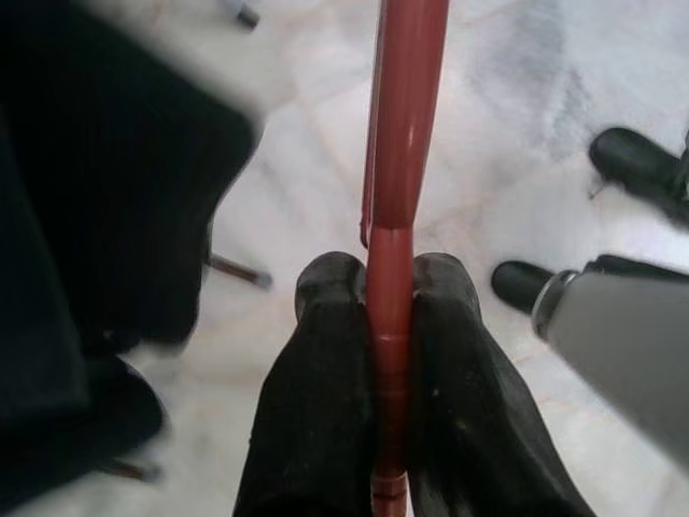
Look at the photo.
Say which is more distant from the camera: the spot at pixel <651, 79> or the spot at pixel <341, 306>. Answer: The spot at pixel <651, 79>.
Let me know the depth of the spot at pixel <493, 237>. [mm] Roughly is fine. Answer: 619 mm.
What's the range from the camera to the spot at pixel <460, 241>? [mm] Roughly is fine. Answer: 629 mm.
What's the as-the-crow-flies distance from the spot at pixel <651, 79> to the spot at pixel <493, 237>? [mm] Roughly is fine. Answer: 292 mm.
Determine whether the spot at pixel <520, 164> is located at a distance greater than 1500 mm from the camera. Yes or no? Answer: No.
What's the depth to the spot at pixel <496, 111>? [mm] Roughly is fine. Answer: 619 mm.
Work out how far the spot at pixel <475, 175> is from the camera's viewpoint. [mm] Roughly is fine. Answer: 624 mm.
